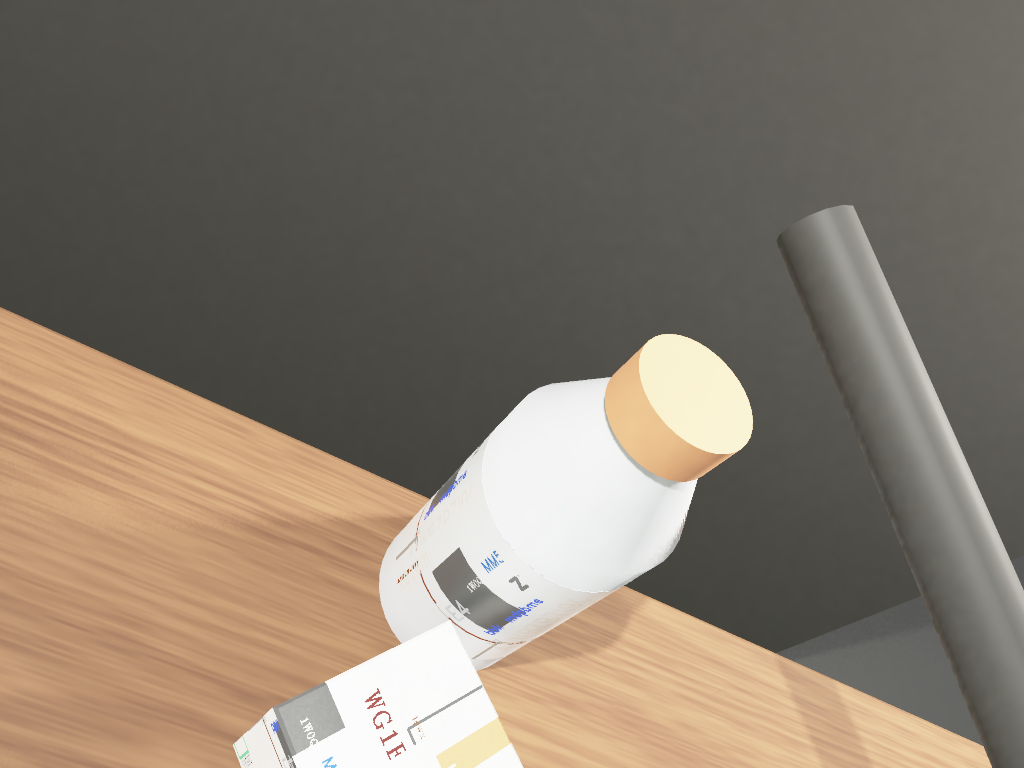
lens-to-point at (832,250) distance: 203 mm
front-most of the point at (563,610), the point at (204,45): the point at (563,610)
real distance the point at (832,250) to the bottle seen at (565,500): 99 mm
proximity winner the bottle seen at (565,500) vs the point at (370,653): the bottle seen at (565,500)
